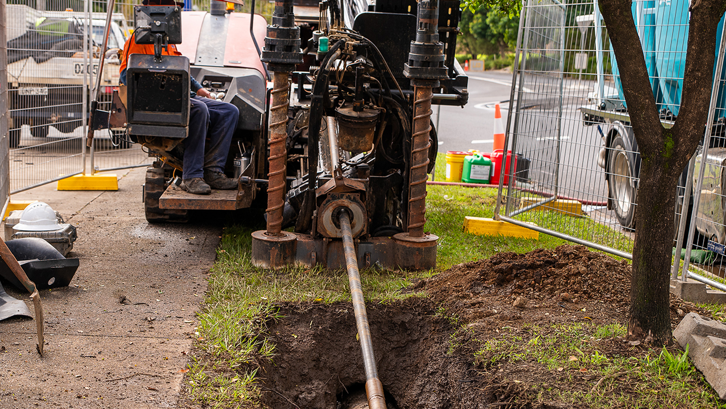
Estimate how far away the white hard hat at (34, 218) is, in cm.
561.3
